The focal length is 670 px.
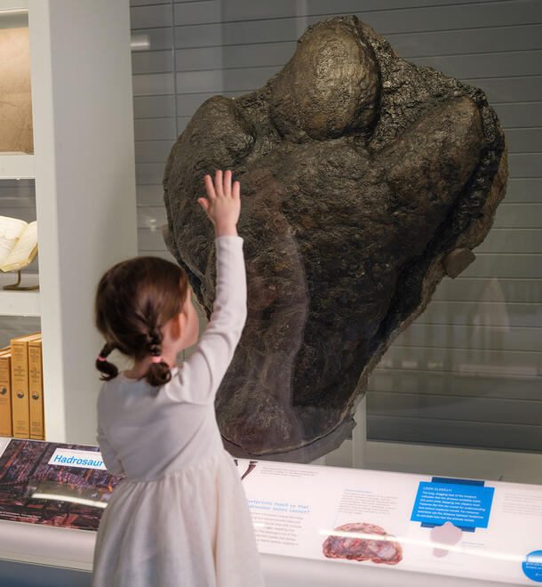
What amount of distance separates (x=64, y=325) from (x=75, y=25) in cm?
92

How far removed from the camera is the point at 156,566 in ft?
3.45

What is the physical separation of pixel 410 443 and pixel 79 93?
1418 millimetres

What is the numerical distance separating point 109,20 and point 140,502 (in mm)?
1537

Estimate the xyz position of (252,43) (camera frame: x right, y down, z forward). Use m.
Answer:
(-0.05, -0.65, 1.76)

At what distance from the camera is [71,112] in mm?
2053

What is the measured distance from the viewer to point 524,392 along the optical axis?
171 cm

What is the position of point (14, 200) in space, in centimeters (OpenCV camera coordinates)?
(-80, -29, 211)

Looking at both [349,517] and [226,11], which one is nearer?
[349,517]

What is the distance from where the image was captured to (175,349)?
110 centimetres

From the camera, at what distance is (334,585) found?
4.61ft

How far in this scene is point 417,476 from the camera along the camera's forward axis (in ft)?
5.32

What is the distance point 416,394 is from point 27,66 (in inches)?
59.1

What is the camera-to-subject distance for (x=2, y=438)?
2113mm

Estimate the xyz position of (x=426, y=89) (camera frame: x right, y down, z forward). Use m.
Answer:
(0.37, -0.48, 1.58)

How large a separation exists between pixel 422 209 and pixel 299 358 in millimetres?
479

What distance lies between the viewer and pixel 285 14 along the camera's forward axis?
5.63 ft

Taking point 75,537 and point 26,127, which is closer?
point 75,537

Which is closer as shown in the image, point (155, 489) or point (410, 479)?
point (155, 489)

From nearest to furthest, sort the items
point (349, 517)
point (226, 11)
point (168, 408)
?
point (168, 408), point (349, 517), point (226, 11)

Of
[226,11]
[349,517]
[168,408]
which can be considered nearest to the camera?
[168,408]

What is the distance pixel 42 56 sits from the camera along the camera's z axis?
1.97m

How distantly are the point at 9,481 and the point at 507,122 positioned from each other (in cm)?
163
